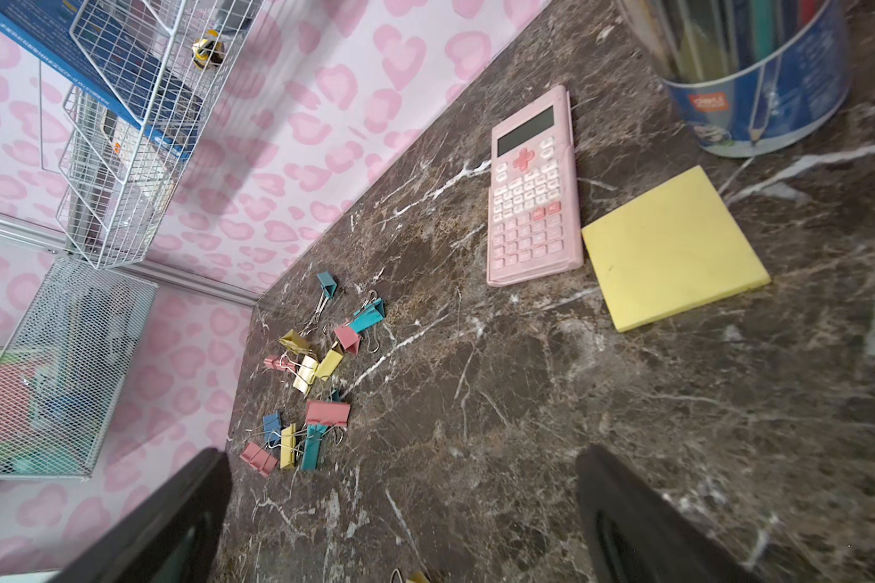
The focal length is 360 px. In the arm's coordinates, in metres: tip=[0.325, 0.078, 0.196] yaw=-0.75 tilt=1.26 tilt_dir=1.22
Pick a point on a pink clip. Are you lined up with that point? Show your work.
Pink clip: at (324, 413)
Where the gripper would land if lowered vertically: (667, 503)
Gap right in the picture: about -0.322 m
Gap up in the picture: about 0.095 m
Picture right, in the arm's axes = (cos(yaw), sin(yaw)) = (cos(-0.75), sin(-0.75)) = (0.732, -0.682)
Picture up, in the arm's axes = (-sin(yaw), cos(yaw)) = (0.682, 0.732)
Move = gap right * picture right + gap up * picture up = -0.322 * (0.732, -0.682) + 0.095 * (0.682, 0.732) = (-0.171, 0.289) m
Target = tip + move = (0.325, 0.078) + (-0.171, 0.289) = (0.154, 0.367) m
Length of the move = sqrt((-0.171)^2 + 0.289^2) = 0.336 m
Lined up (within 0.02 m)? 0.336 >= 0.02, so no
